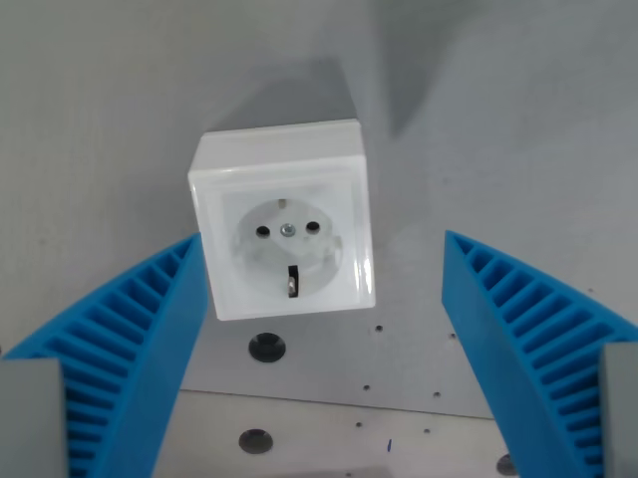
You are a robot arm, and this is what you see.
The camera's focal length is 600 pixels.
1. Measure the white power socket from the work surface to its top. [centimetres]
It stands 5.0 cm high.
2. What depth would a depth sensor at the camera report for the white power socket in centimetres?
The camera is 22.2 cm from the white power socket.
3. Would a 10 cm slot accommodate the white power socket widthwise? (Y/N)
Y
